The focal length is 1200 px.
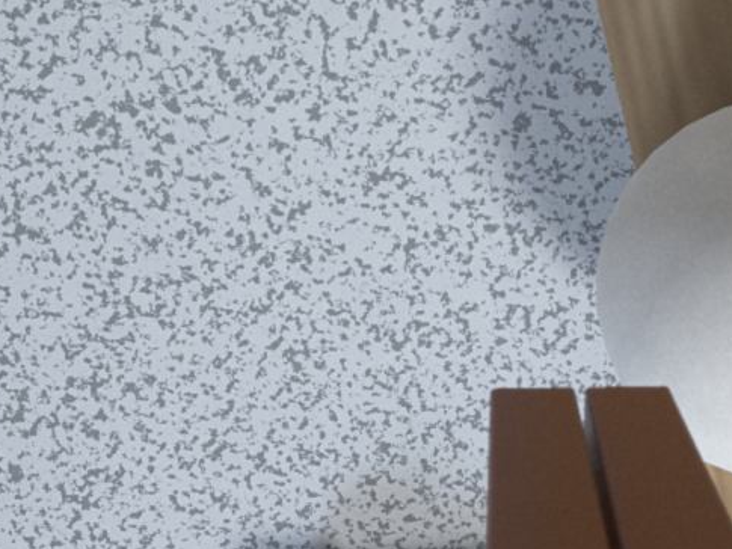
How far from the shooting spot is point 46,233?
0.203 meters

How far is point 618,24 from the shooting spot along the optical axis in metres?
0.187

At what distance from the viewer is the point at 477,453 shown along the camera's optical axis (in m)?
0.218

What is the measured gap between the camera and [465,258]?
0.204m

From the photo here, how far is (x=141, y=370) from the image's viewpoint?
0.213 m

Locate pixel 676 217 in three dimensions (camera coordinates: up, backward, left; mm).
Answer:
(8, -157, -41)

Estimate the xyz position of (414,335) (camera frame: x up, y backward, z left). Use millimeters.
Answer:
(-11, -209, -8)

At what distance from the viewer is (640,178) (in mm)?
169

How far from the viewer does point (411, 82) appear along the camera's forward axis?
19.2cm

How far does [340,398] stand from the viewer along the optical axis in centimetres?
21.4

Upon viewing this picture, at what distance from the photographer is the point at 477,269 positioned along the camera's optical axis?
204mm

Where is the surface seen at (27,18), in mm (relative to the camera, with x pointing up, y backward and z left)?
(40, -190, 52)
